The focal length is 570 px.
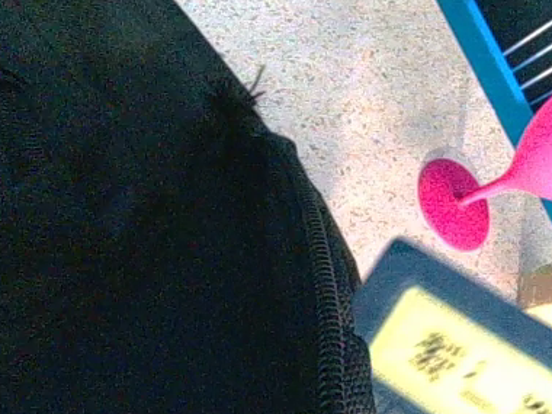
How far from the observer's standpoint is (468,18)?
1.803ft

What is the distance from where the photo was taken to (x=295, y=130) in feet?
1.21

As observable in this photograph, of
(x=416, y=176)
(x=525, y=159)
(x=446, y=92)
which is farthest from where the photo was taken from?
(x=446, y=92)

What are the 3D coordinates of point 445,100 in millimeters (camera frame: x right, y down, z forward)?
(139, -87, 460)

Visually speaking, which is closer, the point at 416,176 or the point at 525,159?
the point at 525,159

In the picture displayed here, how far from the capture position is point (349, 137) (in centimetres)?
39.0

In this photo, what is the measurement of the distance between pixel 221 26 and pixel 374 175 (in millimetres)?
138

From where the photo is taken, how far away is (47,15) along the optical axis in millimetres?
219

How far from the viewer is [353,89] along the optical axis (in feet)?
1.34

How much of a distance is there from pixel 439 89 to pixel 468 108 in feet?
0.11

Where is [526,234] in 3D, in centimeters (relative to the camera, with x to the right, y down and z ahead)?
(21.1, 2.3, 45.8)

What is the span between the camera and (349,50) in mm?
420

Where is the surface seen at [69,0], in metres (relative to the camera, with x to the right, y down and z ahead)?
(-0.078, -0.078, 0.226)

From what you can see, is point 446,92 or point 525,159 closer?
point 525,159

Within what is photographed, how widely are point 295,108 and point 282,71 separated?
2.6 cm

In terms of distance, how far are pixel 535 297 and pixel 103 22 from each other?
348 mm

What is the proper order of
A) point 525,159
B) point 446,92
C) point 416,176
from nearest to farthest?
1. point 525,159
2. point 416,176
3. point 446,92

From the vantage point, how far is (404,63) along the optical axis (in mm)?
449

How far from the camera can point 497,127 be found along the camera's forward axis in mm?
487

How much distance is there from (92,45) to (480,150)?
0.34 meters

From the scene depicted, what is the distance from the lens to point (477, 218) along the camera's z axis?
42.7cm

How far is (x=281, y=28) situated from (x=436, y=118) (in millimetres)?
145
